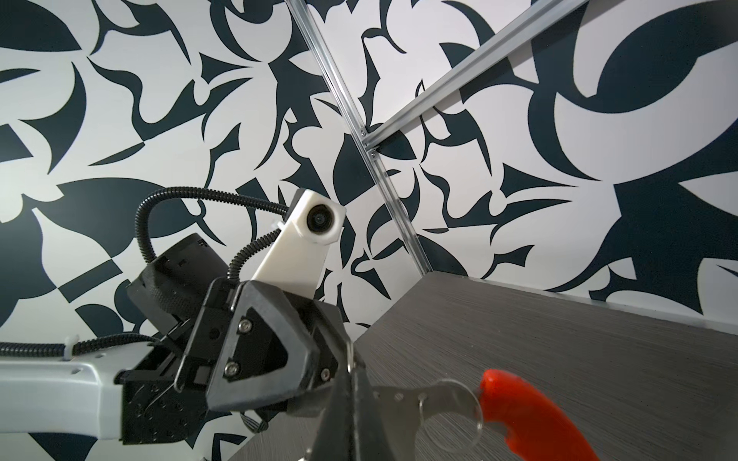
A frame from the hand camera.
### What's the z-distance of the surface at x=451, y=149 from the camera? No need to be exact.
The surface at x=451, y=149 appears at a camera distance of 21 inches.

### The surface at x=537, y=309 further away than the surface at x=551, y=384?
Yep

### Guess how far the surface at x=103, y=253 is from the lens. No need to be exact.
The range from the camera to the surface at x=103, y=253 is 20 inches.

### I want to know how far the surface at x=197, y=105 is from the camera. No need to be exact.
Seen from the camera, the surface at x=197, y=105 lies at a depth of 23 inches.

